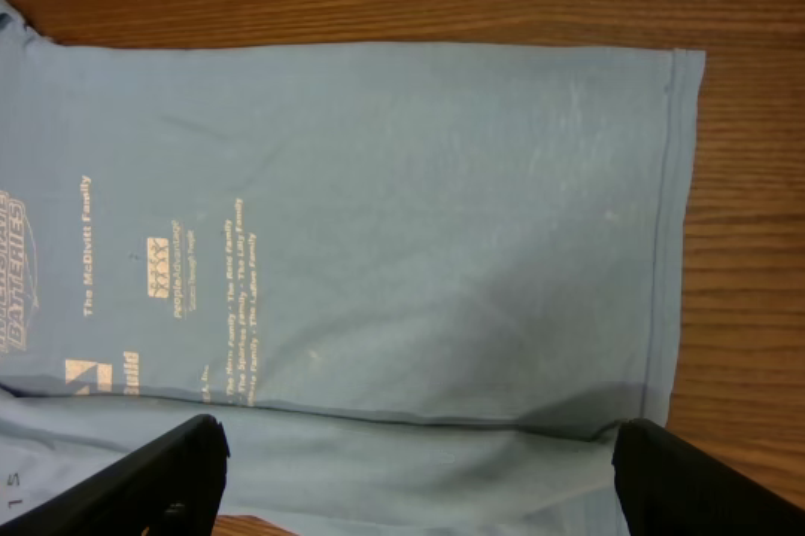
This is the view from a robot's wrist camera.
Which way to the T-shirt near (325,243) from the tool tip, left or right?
left
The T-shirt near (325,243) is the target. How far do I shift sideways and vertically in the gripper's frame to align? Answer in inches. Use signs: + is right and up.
[-2.3, -1.6]
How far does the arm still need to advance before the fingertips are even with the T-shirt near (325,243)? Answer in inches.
8.2
